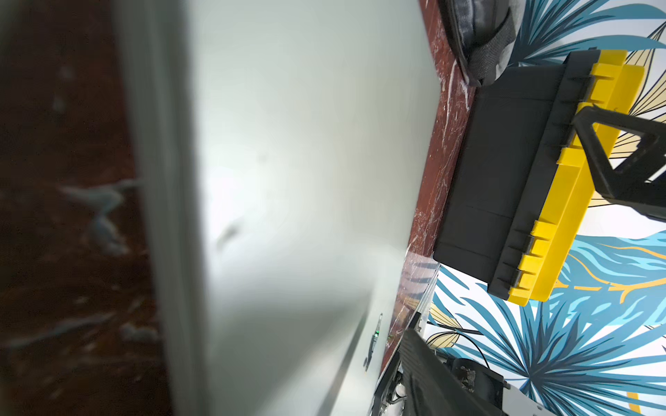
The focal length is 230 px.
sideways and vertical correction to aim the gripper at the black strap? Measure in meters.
right by 0.130m and up by 0.106m
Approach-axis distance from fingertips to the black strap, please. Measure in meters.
0.169m
